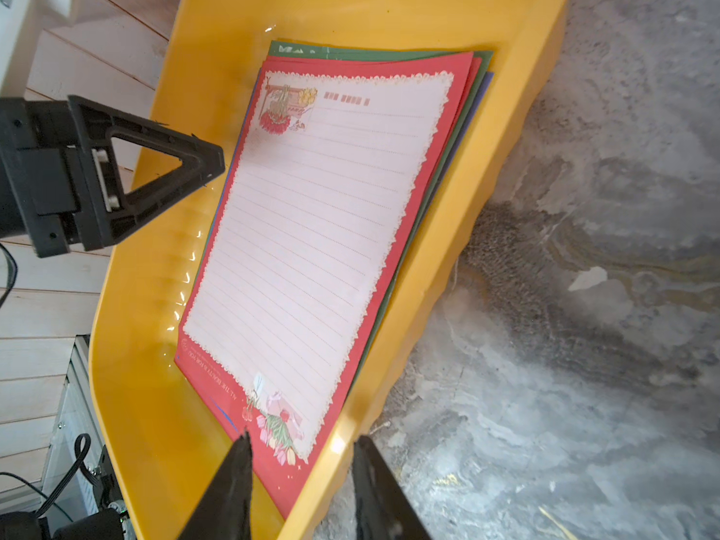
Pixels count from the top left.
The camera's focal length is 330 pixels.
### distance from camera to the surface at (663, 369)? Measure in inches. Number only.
5.2

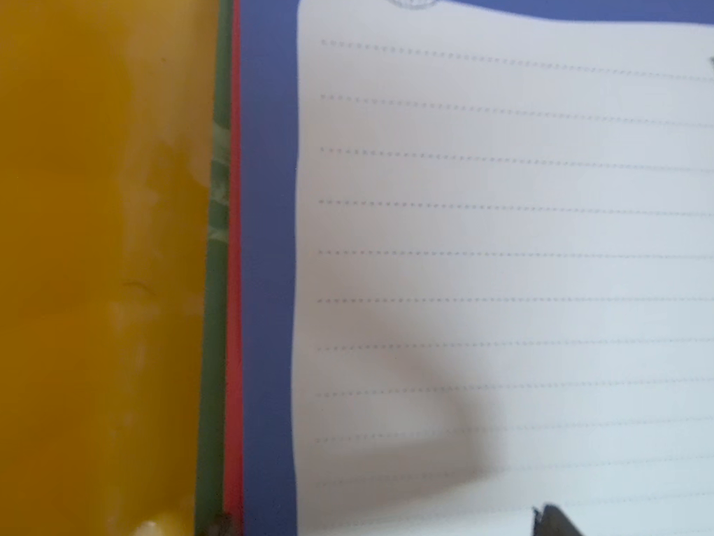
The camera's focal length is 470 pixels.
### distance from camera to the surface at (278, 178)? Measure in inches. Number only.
3.6

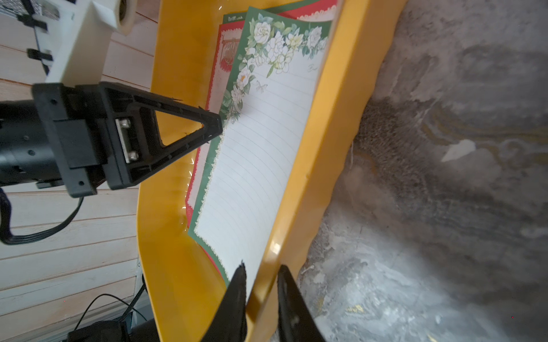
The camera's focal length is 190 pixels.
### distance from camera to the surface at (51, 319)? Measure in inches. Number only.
19.4

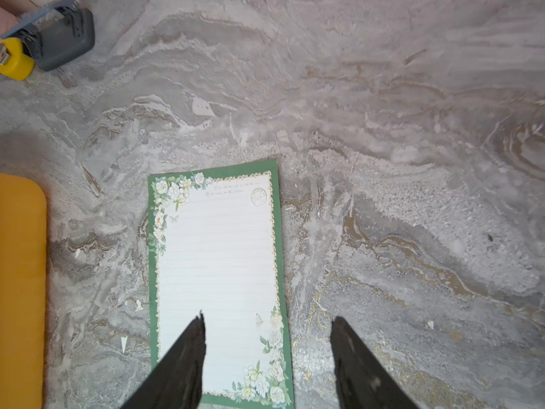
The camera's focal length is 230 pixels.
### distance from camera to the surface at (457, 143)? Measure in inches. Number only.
8.6

